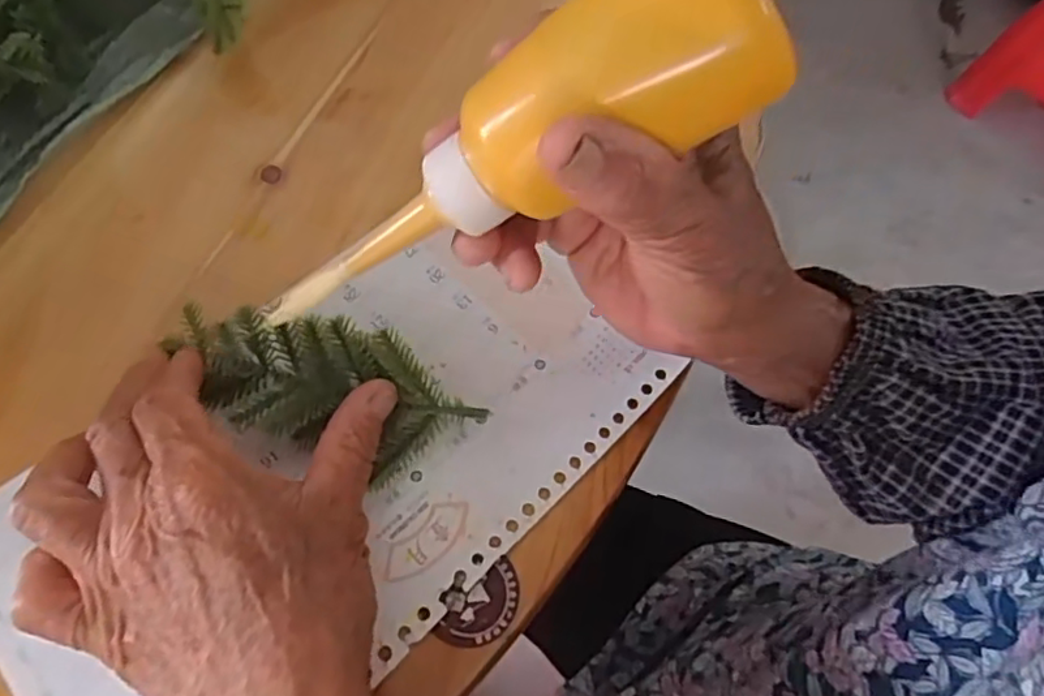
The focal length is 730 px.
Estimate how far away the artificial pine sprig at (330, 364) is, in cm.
27.8
